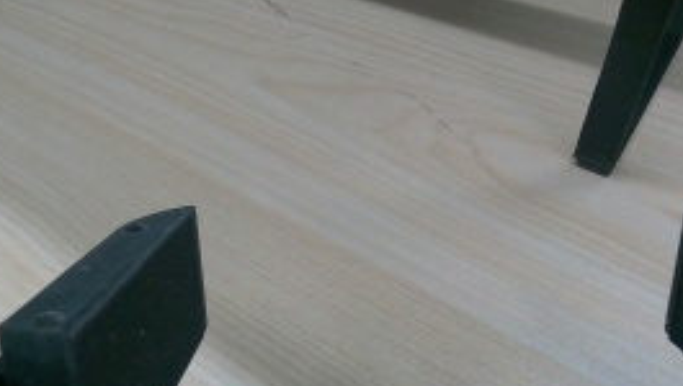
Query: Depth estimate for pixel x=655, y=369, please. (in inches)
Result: About 4.7 inches.
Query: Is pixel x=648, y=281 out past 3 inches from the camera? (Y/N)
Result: Y.
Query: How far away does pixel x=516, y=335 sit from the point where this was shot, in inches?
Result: About 5.0 inches.
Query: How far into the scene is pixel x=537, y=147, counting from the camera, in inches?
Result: About 7.0 inches.
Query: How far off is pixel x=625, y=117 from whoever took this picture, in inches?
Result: About 5.9 inches.
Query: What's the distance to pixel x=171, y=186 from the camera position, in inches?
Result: About 6.7 inches.
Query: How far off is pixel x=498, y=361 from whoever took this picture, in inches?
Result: About 4.8 inches.
